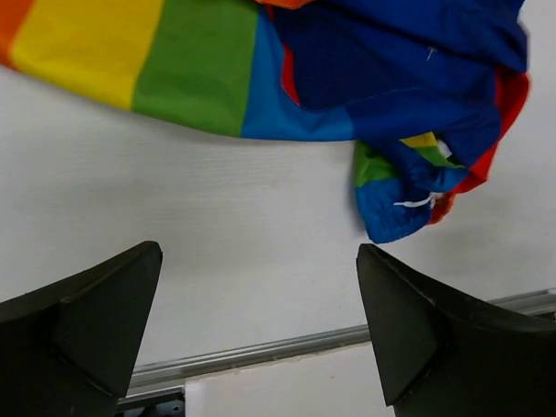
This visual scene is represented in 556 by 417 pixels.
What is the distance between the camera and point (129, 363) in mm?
118

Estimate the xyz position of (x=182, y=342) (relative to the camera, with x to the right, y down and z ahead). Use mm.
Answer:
(-104, 145, 387)

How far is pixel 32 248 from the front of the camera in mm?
296

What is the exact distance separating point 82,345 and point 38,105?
23.5 centimetres

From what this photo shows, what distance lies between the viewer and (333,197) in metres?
0.370

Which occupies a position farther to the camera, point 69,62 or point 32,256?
point 32,256

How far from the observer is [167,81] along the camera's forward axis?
0.223m

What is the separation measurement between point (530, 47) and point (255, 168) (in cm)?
30.8

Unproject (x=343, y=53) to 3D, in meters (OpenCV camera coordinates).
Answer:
(0.049, -0.115, 0.269)

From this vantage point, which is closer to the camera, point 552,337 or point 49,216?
point 552,337

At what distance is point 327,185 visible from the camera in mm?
361

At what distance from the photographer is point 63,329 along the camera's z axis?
0.265 feet

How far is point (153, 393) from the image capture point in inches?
15.81

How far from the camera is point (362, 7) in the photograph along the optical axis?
25.6 cm

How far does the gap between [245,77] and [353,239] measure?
0.236m

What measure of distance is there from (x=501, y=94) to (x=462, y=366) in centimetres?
27.1

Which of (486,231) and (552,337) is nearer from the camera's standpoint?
(552,337)

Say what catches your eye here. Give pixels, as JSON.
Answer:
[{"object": "shorts", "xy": [378, 87]}]
